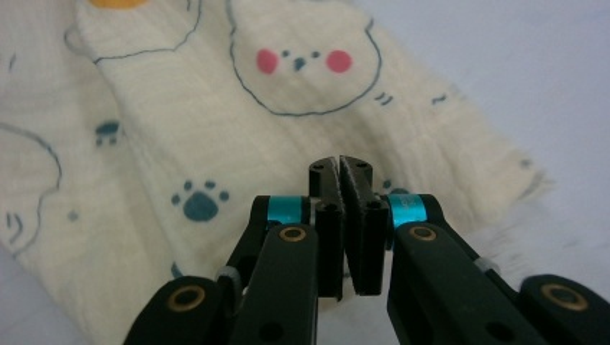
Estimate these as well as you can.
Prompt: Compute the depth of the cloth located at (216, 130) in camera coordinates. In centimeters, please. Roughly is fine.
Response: Close to 14 cm.

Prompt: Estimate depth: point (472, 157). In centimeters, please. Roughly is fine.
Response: Looks like 13 cm.

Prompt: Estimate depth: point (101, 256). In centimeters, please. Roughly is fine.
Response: Looks like 12 cm.

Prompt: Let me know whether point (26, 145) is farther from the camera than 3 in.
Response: Yes.

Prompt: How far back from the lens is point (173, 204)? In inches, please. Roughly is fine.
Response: I'd estimate 5 in.

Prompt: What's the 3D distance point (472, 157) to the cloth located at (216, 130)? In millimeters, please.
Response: It comes to 111 mm.

